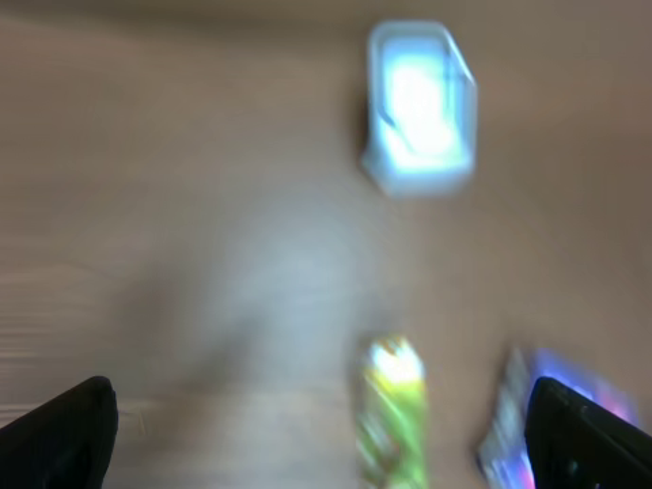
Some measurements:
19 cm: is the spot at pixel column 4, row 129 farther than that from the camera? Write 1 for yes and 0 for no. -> 1
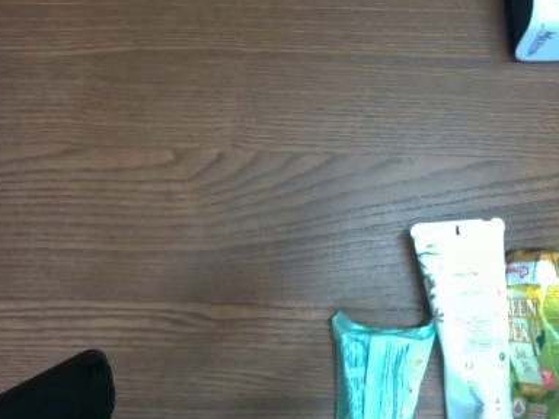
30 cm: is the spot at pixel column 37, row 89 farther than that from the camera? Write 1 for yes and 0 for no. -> 1
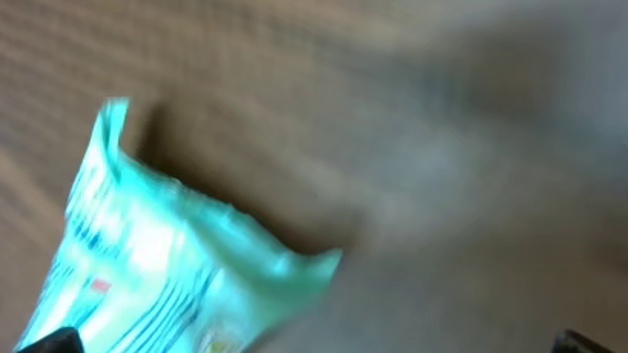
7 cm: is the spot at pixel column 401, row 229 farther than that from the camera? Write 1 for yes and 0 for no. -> 1
